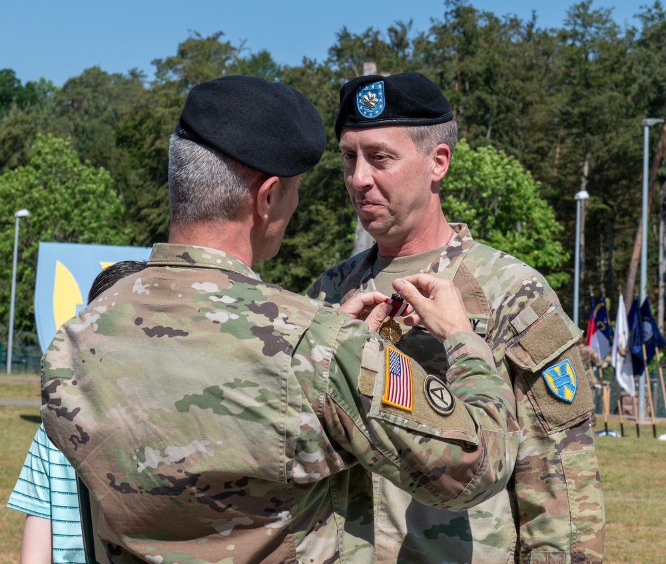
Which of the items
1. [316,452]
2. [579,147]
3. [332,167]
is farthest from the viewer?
[579,147]

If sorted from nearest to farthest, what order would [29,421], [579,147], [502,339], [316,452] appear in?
[316,452]
[502,339]
[29,421]
[579,147]

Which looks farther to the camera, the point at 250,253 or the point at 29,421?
the point at 29,421

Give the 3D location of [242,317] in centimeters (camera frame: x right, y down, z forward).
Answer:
(-19, 8, 181)

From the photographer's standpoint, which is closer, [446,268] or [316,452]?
[316,452]

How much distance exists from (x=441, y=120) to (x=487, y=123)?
39.6 meters

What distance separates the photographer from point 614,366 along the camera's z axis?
2011 centimetres

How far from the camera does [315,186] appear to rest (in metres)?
37.3

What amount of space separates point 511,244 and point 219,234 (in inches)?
1390

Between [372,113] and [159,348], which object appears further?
[372,113]

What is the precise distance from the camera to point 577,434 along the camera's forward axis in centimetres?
255

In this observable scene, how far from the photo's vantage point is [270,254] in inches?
86.3

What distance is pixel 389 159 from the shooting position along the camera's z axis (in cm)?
281

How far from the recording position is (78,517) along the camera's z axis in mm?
2625

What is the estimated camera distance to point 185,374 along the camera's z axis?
1.79 metres

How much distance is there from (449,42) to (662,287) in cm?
1538

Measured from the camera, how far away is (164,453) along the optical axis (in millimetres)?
1792

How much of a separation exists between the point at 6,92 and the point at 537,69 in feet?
137

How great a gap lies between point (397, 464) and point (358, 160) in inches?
53.1

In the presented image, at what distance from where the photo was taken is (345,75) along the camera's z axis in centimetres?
3862

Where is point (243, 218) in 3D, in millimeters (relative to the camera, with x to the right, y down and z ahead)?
(-207, -146, 1970)

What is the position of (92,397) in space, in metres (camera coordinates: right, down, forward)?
(-0.52, 0.25, 1.85)

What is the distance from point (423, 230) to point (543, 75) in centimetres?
4515
